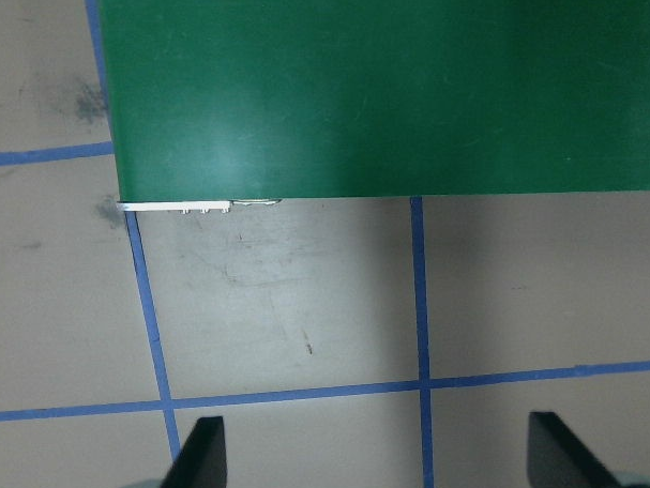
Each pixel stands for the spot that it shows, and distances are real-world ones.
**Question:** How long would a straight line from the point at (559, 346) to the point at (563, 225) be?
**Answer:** 113 millimeters

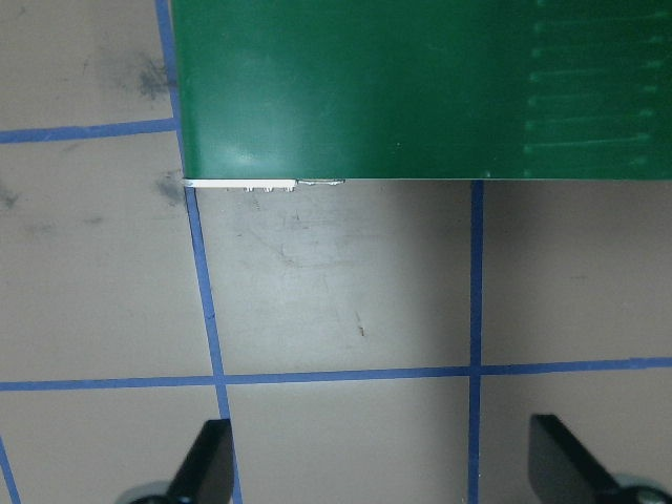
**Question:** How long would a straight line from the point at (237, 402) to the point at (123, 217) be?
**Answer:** 203 millimeters

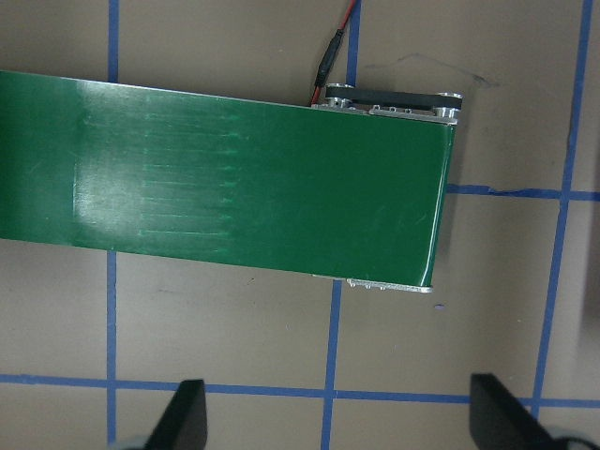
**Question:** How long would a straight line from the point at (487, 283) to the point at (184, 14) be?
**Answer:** 428 millimeters

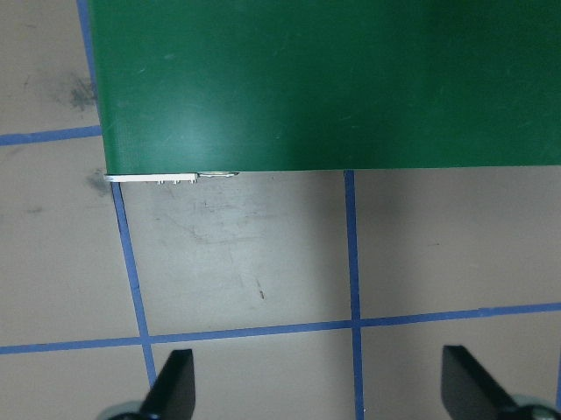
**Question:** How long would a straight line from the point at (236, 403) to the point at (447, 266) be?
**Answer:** 293 millimeters

